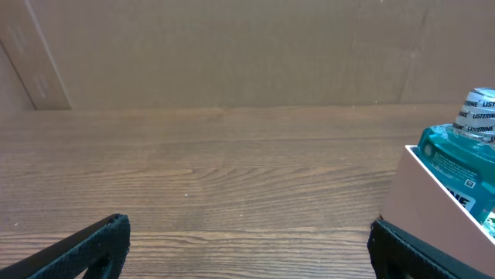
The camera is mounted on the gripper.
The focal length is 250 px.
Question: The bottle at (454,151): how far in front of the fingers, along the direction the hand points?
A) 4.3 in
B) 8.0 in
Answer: A)

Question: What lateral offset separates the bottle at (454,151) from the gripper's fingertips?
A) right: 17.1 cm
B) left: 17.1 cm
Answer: A)

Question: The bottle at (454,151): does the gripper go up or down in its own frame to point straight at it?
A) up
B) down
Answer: B)

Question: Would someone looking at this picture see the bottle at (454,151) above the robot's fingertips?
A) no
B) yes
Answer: B)

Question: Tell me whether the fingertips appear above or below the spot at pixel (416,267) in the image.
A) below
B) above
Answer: B)

